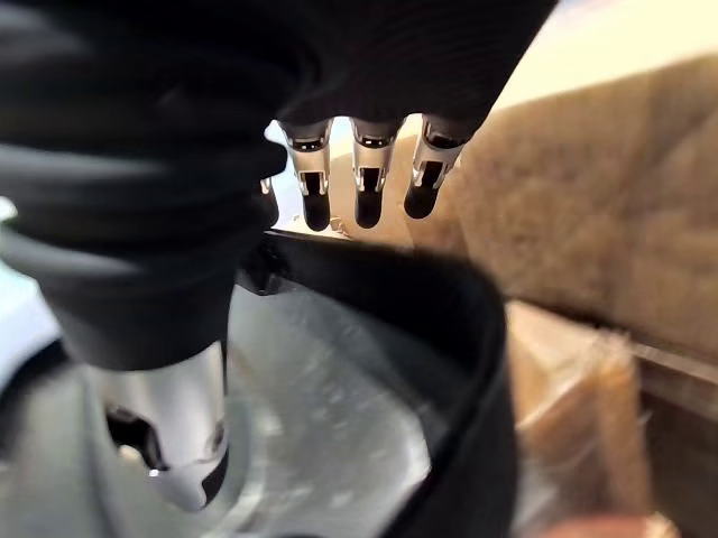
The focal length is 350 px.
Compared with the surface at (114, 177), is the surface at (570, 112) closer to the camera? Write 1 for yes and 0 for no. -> 0
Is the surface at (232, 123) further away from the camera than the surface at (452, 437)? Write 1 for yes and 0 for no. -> 0
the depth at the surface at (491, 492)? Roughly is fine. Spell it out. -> ten centimetres
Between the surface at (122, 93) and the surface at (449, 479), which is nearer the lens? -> the surface at (122, 93)
